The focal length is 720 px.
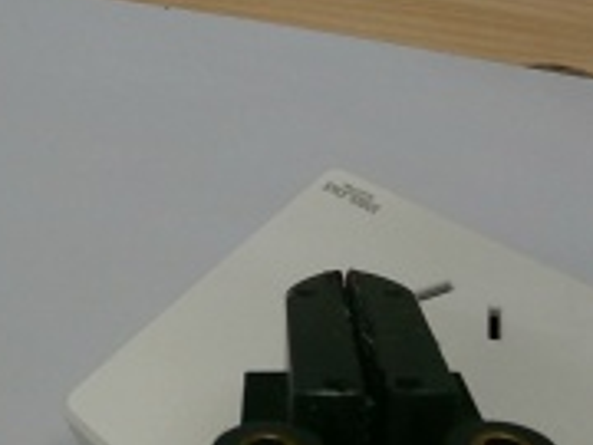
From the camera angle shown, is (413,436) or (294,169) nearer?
(413,436)

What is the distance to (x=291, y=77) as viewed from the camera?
24.6 cm

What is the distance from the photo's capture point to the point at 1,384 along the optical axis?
6.45 inches

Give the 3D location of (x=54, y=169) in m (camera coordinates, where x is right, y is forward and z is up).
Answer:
(-0.074, 0.220, 0.016)

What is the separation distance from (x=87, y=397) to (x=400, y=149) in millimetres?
122

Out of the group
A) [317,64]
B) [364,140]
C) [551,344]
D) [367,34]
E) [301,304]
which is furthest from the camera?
[367,34]

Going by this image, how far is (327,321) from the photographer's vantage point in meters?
0.091

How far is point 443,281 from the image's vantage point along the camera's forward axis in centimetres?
14.5

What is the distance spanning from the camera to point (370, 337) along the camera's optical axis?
0.282 feet

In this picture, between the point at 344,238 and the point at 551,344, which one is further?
the point at 344,238

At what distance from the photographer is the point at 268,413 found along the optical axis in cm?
8.2

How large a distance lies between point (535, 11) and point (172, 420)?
248 mm

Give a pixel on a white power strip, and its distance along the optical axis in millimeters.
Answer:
(574, 370), 128 millimeters

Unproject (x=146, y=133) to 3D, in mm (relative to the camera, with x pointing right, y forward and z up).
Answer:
(-48, 230, 28)

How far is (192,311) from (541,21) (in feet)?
0.723

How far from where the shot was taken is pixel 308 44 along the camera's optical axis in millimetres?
259

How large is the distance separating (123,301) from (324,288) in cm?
9.1

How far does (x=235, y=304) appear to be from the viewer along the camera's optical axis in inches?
5.64
